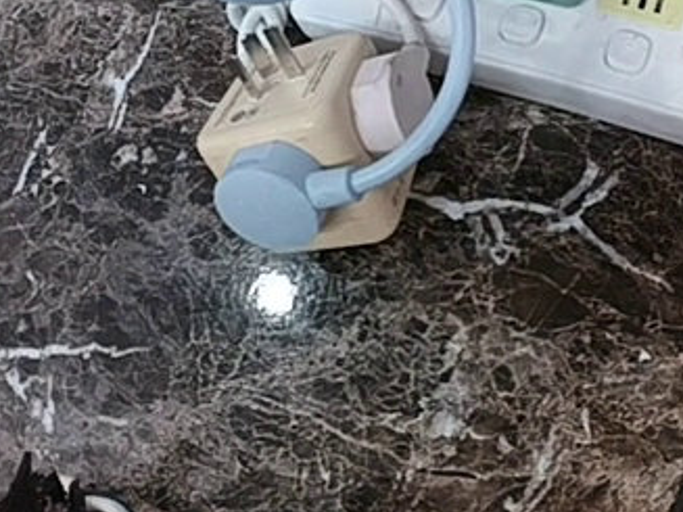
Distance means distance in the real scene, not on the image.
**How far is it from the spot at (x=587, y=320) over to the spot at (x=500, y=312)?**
33 millimeters.

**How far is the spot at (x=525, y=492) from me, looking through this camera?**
246 millimeters.

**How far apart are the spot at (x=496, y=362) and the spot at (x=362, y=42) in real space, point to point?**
126 millimeters.

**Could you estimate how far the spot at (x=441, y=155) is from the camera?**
287 millimeters.

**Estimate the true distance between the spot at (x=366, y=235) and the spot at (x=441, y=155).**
60 millimeters.

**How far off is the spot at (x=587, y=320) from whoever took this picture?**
252 millimeters.

